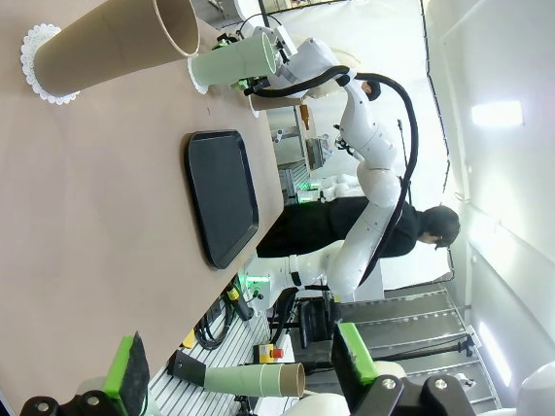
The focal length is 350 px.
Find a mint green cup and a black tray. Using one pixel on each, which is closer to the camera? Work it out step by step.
Mint green cup: pixel (232, 63), depth ≈ 65.1 cm
Black tray: pixel (221, 193), depth ≈ 72.0 cm
Comparison: 65.1 < 72.0
Closer: mint green cup
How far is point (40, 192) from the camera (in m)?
0.30
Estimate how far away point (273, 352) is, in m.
1.21
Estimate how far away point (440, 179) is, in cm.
352.6
